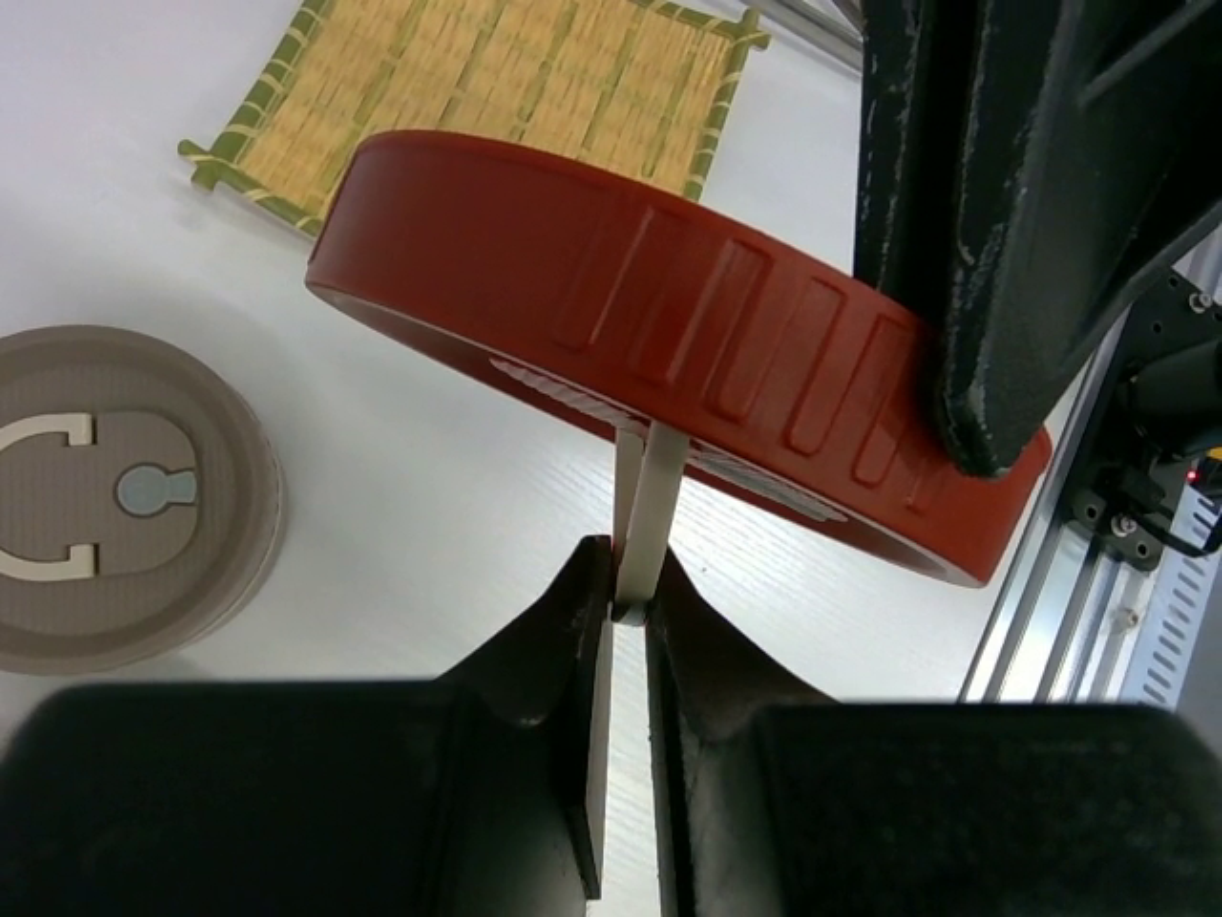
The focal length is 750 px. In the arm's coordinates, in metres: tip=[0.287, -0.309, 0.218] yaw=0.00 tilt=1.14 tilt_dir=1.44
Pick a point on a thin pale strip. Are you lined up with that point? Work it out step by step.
Thin pale strip: pixel (653, 501)
Going straight down, the gripper lands at: (625, 555)
Error right in the picture ≈ -0.007 m, after correcting for the viewing angle (in raw pixels, the point is right of the landing spot)
Error up in the picture ≈ 0.002 m
Picture right, in the arm's axes = (cos(yaw), sin(yaw)) = (cos(0.00), sin(0.00)) = (1.000, 0.000)
Picture up, in the arm's axes = (-sin(yaw), cos(yaw)) = (0.000, 1.000)
Move = error right × picture right + error up × picture up = -0.007 × (1.000, 0.000) + 0.002 × (0.000, 1.000) = (-0.007, 0.002) m
Target = tip + move = (0.287, -0.309) + (-0.007, 0.002) = (0.280, -0.307) m
Length of the move = √((-0.007)² + 0.002²) = 0.007 m
Lined up (within 0.02 m)? 0.007 < 0.02, so yes
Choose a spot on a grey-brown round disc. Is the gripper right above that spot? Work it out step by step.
Grey-brown round disc: pixel (115, 497)
Going straight down, the gripper lands at: (625, 555)
Error right in the picture ≈ -0.140 m
Error up in the picture ≈ 0.030 m
Picture right, in the arm's axes = (cos(yaw), sin(yaw)) = (cos(0.00), sin(0.00)) = (1.000, 0.000)
Picture up, in the arm's axes = (-sin(yaw), cos(yaw)) = (0.000, 1.000)
Move = error right × picture right + error up × picture up = -0.140 × (1.000, 0.000) + 0.030 × (0.000, 1.000) = (-0.140, 0.030) m
Target = tip + move = (0.287, -0.309) + (-0.140, 0.030) = (0.147, -0.279) m
Length of the move = √((-0.140)² + 0.030²) = 0.143 m
Lined up (within 0.02 m)? 0.143 ≥ 0.02, so no
